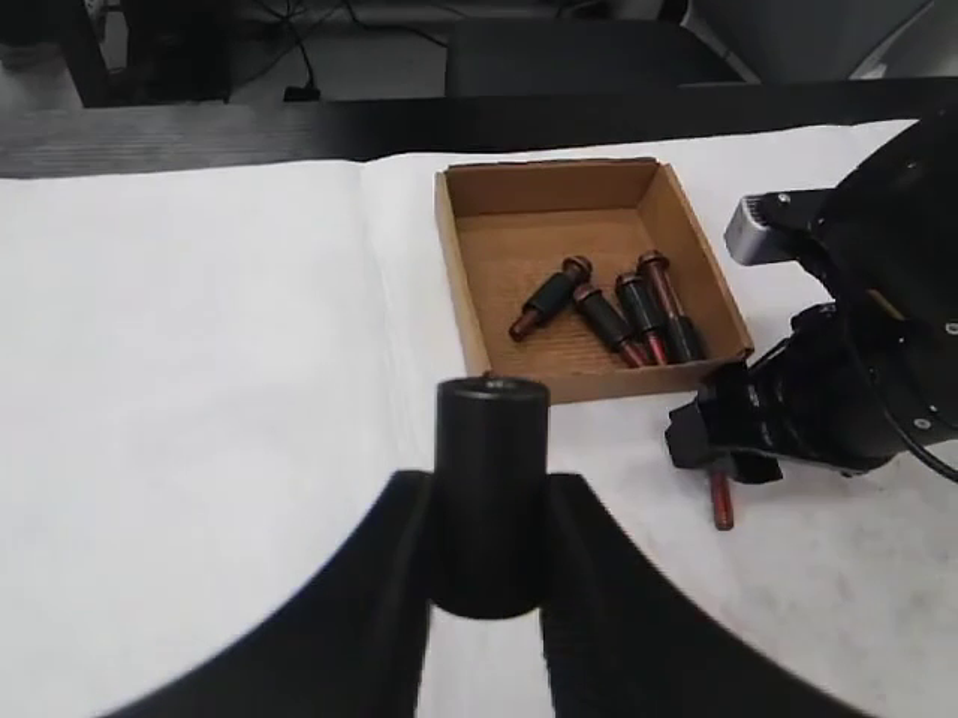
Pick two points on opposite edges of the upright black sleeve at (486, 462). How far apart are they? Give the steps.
True size ≈ 3.6 cm
Edges: (485, 618), (488, 376)
Apparent size = √((488 − 485)² + (618 − 376)²) = 242 px
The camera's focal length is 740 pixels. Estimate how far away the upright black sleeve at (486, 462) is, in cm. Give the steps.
Distance = focal length × true size / apparent size = 740 × 3.6 / 242 = 11.0 cm
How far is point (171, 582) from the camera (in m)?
0.33
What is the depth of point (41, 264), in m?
0.43
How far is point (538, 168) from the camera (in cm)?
47.3
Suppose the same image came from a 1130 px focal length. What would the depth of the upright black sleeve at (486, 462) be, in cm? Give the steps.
Distance = focal length × true size / apparent size = 1130 × 3.6 / 242 = 16.8 cm
